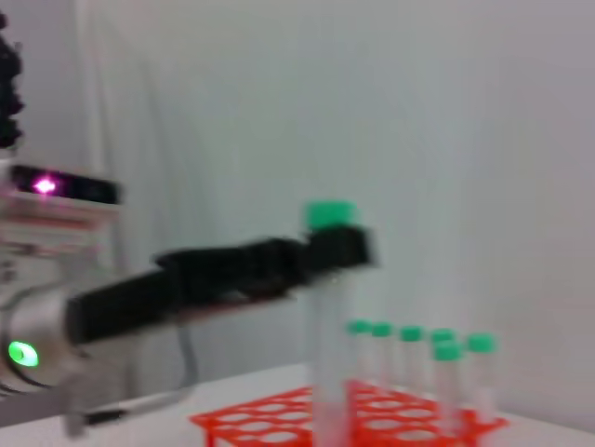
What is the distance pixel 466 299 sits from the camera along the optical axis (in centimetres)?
65.5

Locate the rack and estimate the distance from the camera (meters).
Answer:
[280, 418], 0.478 meters

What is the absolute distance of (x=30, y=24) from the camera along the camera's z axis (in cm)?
172.6

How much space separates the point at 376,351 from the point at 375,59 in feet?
1.265

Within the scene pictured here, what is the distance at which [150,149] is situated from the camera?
1276 mm

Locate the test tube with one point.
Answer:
(328, 345)

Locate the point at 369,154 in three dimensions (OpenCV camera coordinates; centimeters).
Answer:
(8.8, -9.5, 75.2)

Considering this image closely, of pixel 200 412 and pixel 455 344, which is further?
pixel 200 412

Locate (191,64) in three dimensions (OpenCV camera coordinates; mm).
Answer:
(-219, -311, 1100)

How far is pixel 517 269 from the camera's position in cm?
60.3

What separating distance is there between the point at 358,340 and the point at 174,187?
0.750 m

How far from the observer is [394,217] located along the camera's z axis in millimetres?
727

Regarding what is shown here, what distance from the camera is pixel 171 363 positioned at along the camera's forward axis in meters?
1.247

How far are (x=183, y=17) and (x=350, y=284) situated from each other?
25.67 inches

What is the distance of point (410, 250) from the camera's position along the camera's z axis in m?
0.711

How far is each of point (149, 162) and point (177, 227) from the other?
0.617 ft

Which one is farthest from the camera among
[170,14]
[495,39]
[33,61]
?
[33,61]

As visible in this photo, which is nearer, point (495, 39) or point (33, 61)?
point (495, 39)

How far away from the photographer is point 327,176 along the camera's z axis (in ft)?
2.685
